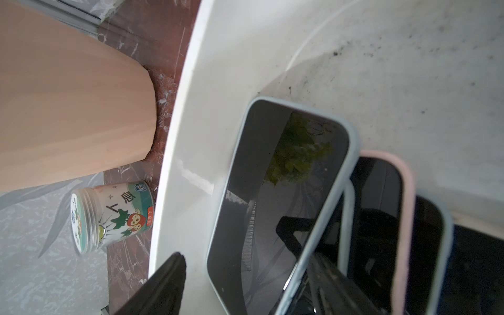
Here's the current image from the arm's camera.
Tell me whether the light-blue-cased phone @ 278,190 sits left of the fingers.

no

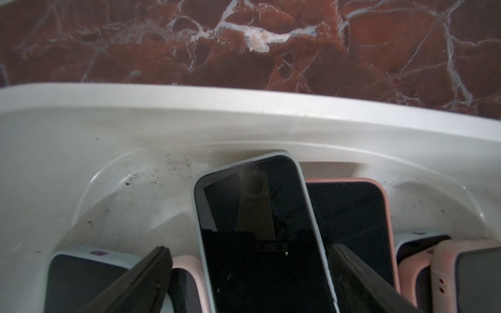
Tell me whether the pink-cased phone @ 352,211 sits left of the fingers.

no

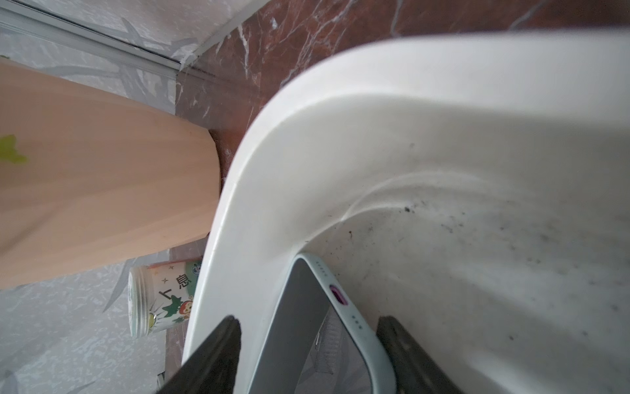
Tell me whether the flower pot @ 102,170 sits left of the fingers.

yes

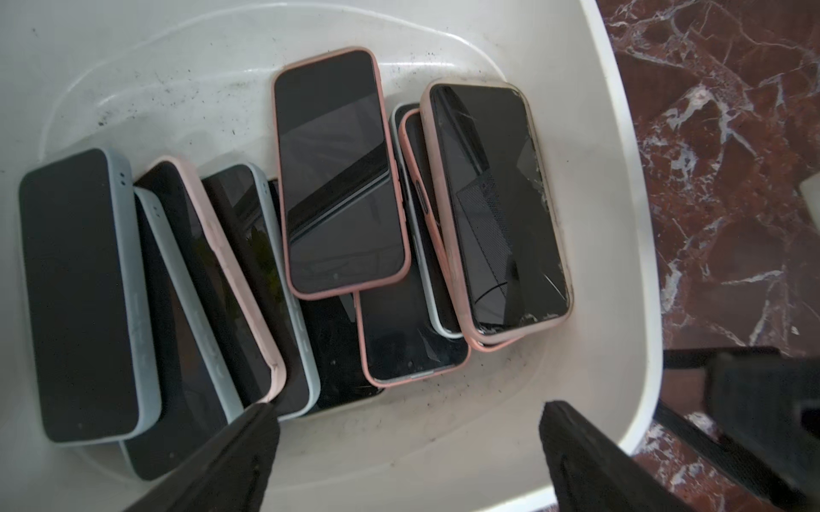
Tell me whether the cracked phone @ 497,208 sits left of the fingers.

no

